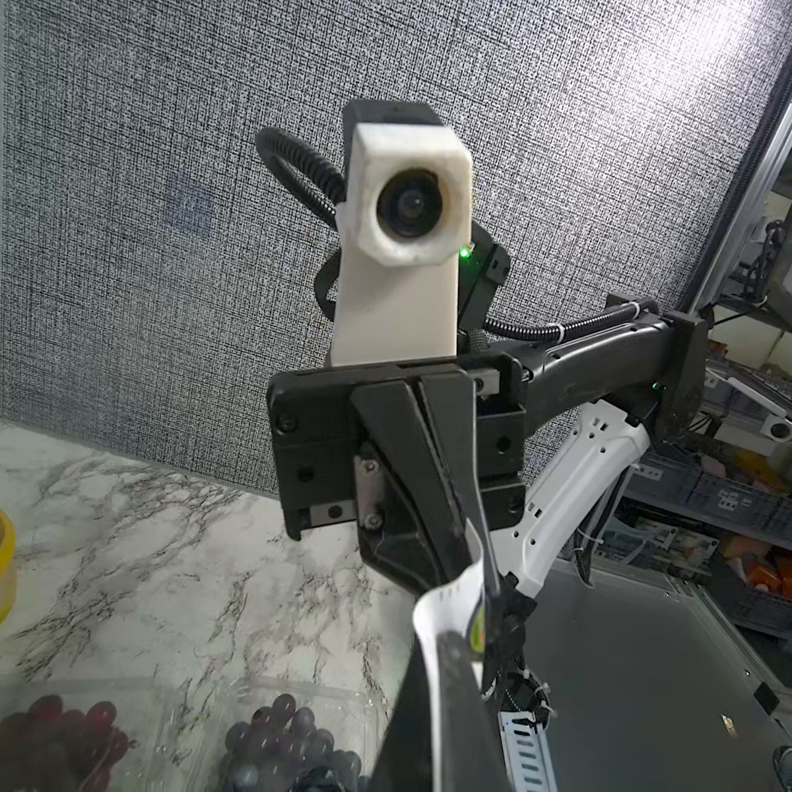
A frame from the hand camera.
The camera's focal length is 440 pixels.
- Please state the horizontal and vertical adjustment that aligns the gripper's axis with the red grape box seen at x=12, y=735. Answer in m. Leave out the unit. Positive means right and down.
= -0.257, 0.204
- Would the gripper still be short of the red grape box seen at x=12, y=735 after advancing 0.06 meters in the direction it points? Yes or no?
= Yes.
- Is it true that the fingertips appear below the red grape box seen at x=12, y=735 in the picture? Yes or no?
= No.
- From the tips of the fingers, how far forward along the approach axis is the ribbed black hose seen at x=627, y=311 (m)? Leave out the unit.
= 0.309
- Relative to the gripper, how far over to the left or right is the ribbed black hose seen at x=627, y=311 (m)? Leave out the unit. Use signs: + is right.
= 0.170
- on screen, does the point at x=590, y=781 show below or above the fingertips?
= Below.
